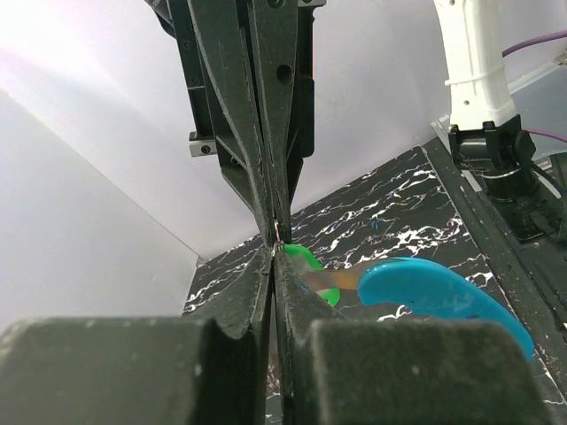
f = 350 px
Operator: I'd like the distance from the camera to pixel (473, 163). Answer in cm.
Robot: 47 cm
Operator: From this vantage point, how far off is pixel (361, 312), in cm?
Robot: 56 cm
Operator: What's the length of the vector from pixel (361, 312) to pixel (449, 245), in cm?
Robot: 18 cm
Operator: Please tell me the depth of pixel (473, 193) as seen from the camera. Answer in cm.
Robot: 58 cm
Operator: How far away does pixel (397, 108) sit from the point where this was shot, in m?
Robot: 0.75 m
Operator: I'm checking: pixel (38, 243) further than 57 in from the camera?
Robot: no
